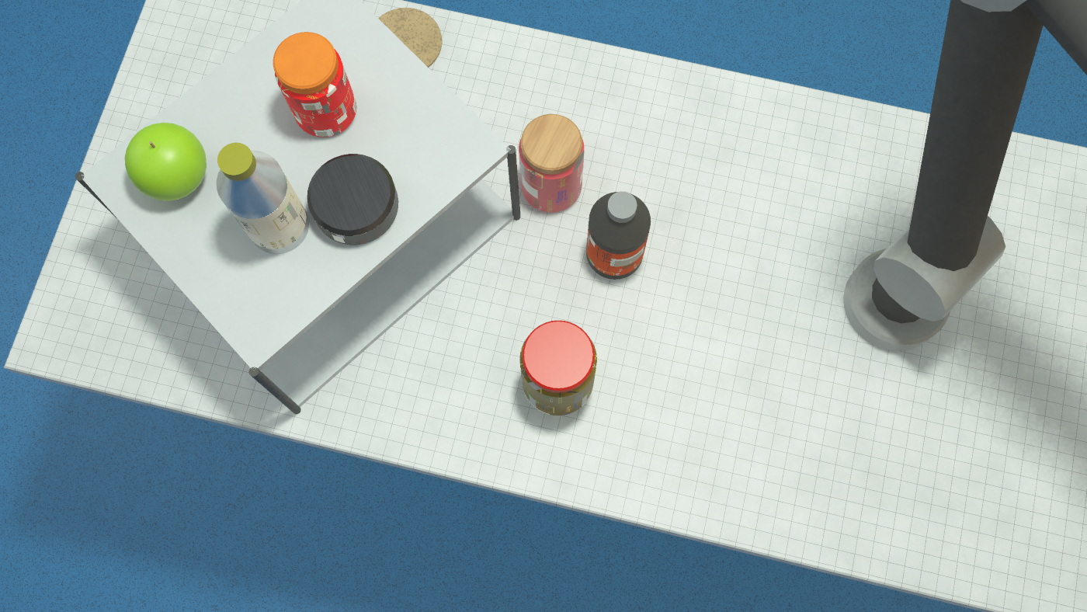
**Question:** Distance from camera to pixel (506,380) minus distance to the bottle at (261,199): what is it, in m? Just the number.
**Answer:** 0.27

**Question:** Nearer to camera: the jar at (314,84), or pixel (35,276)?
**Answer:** jar at (314,84)

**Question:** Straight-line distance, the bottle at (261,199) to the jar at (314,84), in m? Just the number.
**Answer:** 0.13

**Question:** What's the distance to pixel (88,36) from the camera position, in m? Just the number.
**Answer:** 2.30

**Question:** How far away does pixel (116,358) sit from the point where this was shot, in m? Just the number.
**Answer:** 1.29

